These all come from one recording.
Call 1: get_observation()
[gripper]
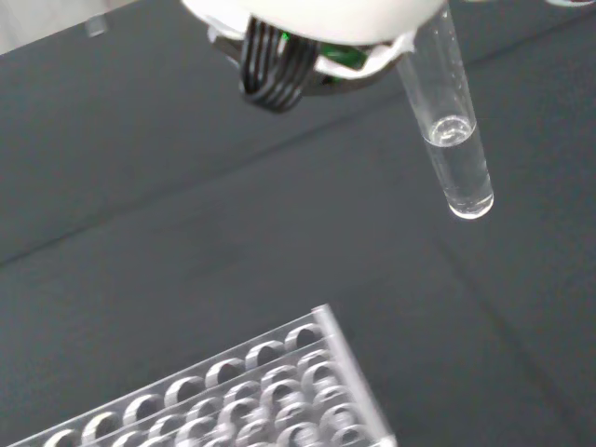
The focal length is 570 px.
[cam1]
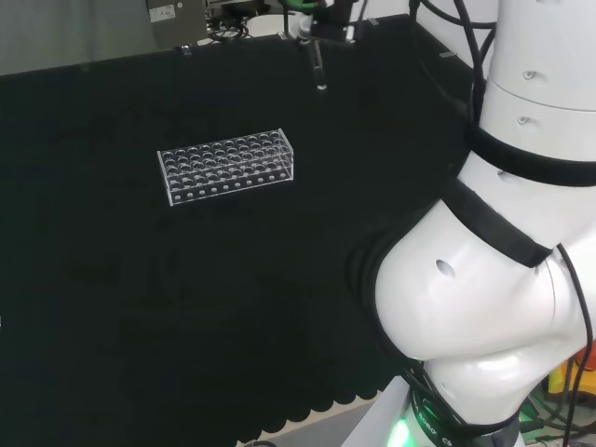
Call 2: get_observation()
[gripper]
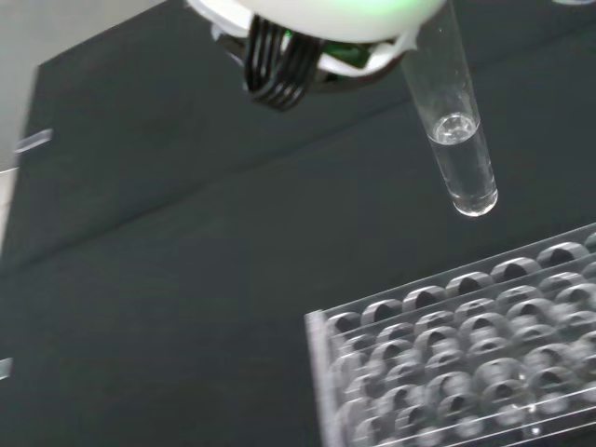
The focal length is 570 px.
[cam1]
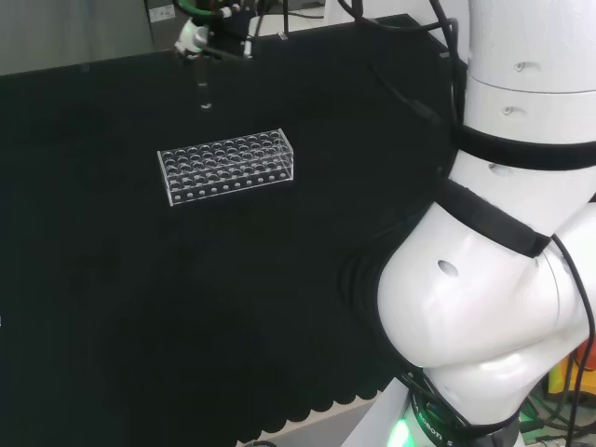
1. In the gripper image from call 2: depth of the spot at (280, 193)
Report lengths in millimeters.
481
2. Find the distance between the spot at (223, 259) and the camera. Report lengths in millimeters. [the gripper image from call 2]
466
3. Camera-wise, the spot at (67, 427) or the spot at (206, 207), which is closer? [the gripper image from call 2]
spot at (67, 427)
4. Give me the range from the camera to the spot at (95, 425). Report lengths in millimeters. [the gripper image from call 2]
429
